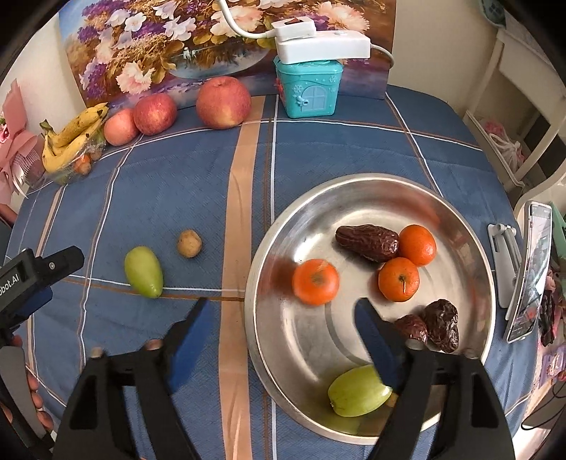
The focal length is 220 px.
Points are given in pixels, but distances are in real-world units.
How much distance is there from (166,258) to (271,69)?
1.015 ft

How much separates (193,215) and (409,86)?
1.574 ft

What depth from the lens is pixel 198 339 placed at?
0.276 feet

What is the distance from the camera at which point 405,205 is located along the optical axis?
18.8cm

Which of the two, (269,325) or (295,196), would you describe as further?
(295,196)

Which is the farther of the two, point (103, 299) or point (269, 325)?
point (103, 299)

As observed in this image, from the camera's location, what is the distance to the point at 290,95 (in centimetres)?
23.1

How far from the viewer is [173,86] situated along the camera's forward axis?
0.265 metres

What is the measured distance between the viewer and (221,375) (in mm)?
153

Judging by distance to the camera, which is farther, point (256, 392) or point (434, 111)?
point (434, 111)

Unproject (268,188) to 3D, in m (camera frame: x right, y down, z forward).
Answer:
(-0.014, -0.055, 0.212)

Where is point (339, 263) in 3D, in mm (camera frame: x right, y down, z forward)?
(51, 17, 185)

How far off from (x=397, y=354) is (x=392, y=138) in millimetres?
281

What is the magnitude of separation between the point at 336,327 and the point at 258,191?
145 mm

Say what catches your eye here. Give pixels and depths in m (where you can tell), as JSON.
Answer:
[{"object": "teal box", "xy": [306, 88], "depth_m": 0.220}, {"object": "green fruit", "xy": [359, 391], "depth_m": 0.115}, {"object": "steel bowl", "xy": [353, 187], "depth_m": 0.183}, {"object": "stand", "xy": [505, 271]}]

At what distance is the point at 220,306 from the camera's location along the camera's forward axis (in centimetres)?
17.7

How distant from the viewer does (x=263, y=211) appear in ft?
0.673

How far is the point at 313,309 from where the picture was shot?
0.563 feet
